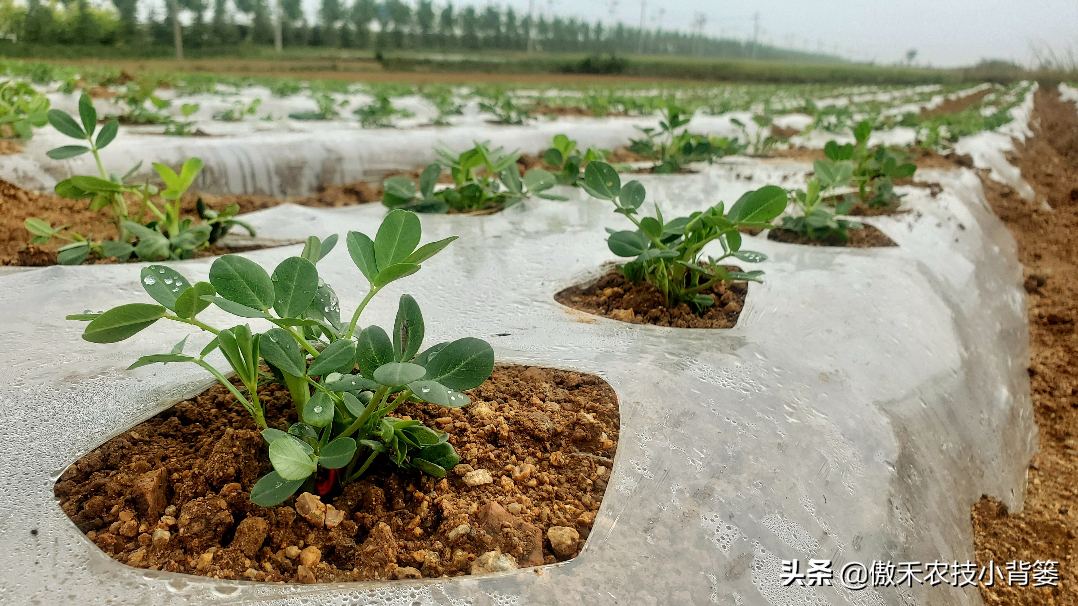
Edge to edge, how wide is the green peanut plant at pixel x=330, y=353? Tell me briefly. Roughly 11.4 centimeters.
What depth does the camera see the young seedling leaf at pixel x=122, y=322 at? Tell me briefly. That's 19.6 centimeters.
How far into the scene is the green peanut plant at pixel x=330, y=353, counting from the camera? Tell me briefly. That's 20.2 centimeters.
